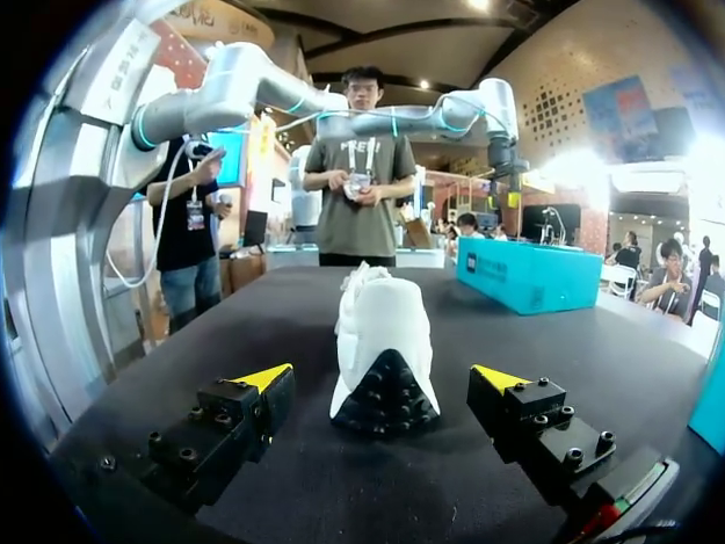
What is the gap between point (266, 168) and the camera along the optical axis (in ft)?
15.016

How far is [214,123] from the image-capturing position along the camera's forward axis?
324 millimetres

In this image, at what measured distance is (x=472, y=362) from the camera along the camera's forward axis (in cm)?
27.0

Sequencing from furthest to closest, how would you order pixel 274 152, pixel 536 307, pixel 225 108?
pixel 274 152 → pixel 536 307 → pixel 225 108

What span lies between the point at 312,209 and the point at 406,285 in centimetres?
200.8

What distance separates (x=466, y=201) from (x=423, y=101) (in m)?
3.068

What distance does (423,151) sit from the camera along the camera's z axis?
622.3 centimetres

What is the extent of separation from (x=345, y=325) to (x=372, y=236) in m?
0.911

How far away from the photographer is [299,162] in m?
1.353

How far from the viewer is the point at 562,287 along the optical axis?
409 millimetres

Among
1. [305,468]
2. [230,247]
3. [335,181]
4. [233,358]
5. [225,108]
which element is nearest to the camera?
[305,468]

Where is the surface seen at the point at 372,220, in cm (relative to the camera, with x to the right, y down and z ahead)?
(4.4, -22.6, 106.2)

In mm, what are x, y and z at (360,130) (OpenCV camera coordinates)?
(-14, -428, 650)

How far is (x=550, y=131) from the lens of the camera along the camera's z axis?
3.818 metres

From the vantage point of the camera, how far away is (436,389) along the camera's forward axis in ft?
0.735

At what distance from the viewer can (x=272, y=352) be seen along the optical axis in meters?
0.296

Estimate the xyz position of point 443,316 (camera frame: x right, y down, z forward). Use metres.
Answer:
(0.153, 0.083, 0.438)

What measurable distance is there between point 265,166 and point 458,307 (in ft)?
17.041

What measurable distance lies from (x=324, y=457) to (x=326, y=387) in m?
0.091

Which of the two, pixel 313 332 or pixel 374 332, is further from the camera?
pixel 313 332

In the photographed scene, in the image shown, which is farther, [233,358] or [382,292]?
[233,358]

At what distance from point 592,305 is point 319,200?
200.7 cm
